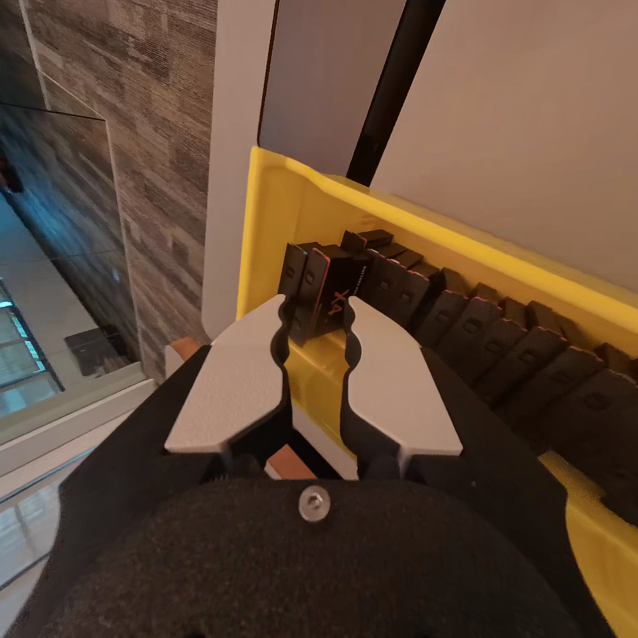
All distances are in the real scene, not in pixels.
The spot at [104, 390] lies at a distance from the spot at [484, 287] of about 427cm.
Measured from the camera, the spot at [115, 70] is 159cm away.
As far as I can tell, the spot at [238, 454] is 6cm from the camera.
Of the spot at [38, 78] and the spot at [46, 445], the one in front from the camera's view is the spot at [38, 78].
